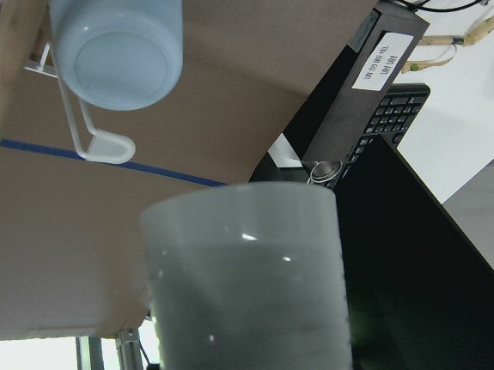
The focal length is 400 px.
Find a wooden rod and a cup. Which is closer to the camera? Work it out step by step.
Wooden rod: at (23, 9), depth ≈ 13.7 cm
Cup: at (247, 284), depth ≈ 10.5 cm
Compare the depths: 10.5 < 13.7
Answer: cup
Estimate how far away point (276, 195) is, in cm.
11.1
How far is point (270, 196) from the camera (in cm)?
11.0
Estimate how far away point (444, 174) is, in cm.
88.4
